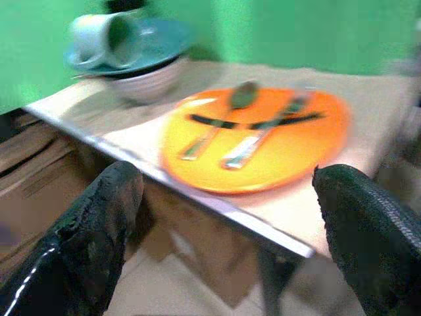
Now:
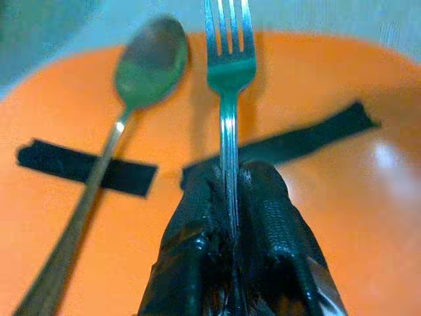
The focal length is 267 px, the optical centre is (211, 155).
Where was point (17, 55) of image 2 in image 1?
[177, 94]
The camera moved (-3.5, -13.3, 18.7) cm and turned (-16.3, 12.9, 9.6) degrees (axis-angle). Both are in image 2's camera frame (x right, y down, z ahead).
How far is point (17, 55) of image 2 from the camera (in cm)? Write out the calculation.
Match in image 1: (177, 94)
Lens distortion: small
With the camera's turn undone = (177, 94) rotated by (16.3, -12.9, -9.6) degrees = (86, 12)
Shift in x = 86 − 17 = 69 px
Pixels from centre = 86 − 211 = -125 px
Depth = (focal length × move right − pixels from centre × move ahead) ÷ shift = (267 × (-3.5) − (-125) × 18.7) ÷ 69 = (-934.5 − (-2337.5)) ÷ 69 = 1403 ÷ 69 = 20.3 cm
